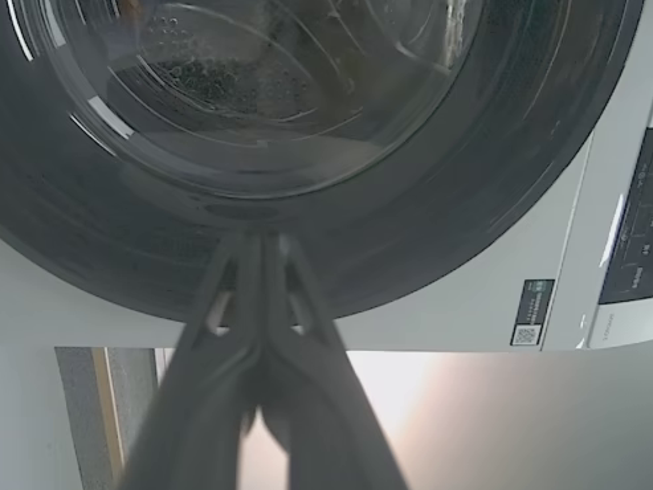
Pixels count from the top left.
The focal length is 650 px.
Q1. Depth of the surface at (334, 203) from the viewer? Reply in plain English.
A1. The depth of the surface at (334, 203) is 47.7 cm.

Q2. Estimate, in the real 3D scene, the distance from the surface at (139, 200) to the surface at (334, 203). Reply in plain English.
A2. The surface at (139, 200) and the surface at (334, 203) are 14.3 cm apart.

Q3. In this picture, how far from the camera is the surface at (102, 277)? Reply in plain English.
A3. The depth of the surface at (102, 277) is 47.6 cm.

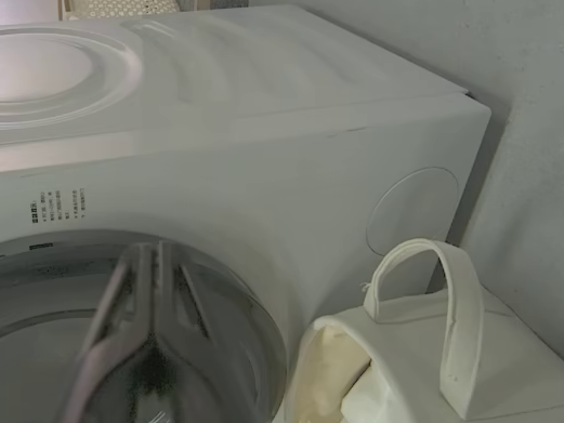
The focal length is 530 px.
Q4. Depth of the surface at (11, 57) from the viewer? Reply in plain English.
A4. The depth of the surface at (11, 57) is 54.7 cm.

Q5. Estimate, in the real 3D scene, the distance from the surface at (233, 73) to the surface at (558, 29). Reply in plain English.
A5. The surface at (233, 73) and the surface at (558, 29) are 30.4 cm apart.

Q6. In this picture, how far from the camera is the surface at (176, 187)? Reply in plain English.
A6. The depth of the surface at (176, 187) is 46.9 cm.

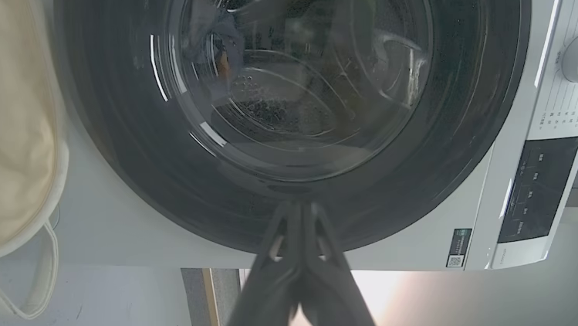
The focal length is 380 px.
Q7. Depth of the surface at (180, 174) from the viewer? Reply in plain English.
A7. The depth of the surface at (180, 174) is 47.9 cm.

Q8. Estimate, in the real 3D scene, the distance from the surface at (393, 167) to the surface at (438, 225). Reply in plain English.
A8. The surface at (393, 167) and the surface at (438, 225) are 12.0 cm apart.

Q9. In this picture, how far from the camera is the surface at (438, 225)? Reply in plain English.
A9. The depth of the surface at (438, 225) is 50.3 cm.

